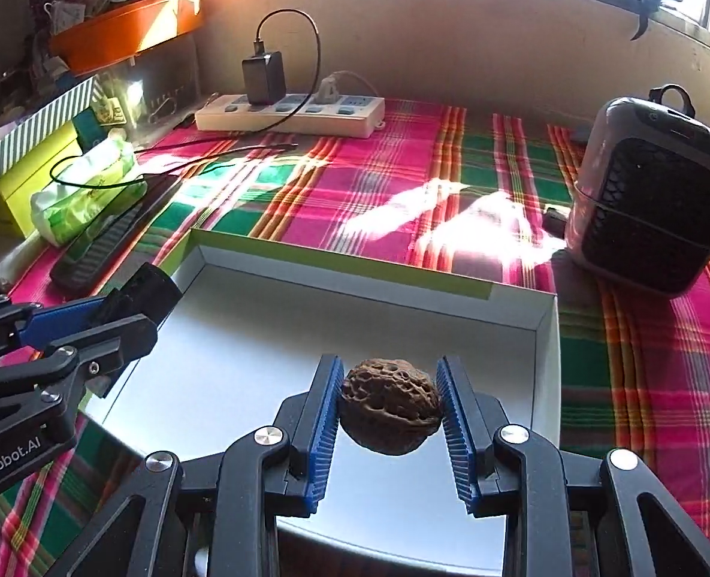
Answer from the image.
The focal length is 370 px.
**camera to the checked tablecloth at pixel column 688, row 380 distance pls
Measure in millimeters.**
About 167 millimeters

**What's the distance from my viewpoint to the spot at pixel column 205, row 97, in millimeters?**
About 566 millimeters

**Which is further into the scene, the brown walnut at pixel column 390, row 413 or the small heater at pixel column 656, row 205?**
The small heater

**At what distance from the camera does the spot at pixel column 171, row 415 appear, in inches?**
About 7.3 inches

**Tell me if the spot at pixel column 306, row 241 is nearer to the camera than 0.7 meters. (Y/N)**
Y

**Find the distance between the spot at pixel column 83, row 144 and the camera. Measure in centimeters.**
About 45.4 centimeters

